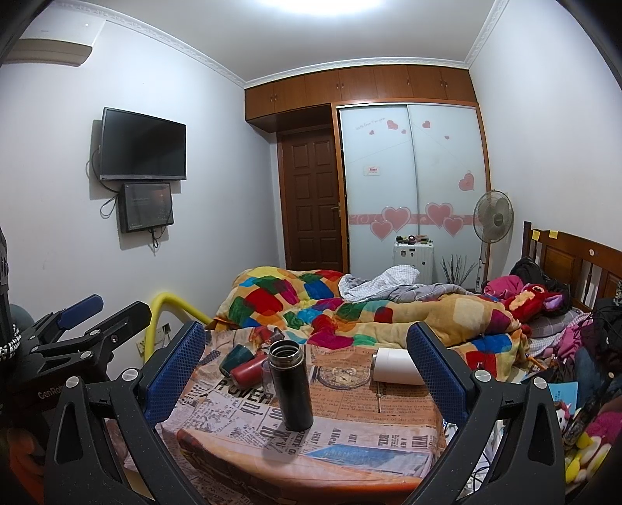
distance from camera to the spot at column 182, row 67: 1.36 metres.
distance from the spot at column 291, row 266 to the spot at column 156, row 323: 2.22 metres.
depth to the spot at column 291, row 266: 3.38 metres.
